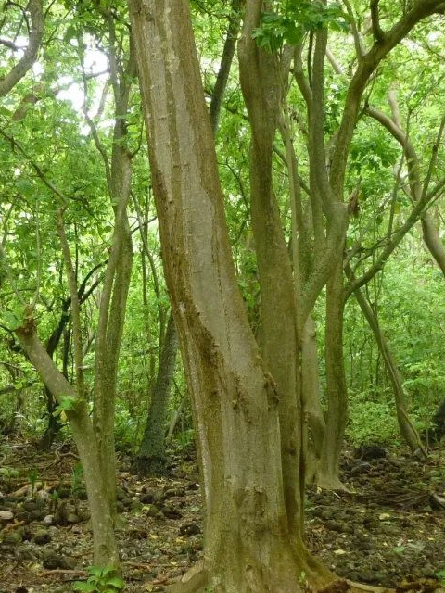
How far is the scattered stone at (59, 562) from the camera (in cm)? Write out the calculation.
Opposite edges: (42, 562), (76, 562)
True size ≈ 24.9 cm
Apparent size = 76 − 42 = 34 px
Focal length ≈ 790 px
Distance = focal length × true size / apparent size = 790 × 24.9 / 34 = 578.6 cm
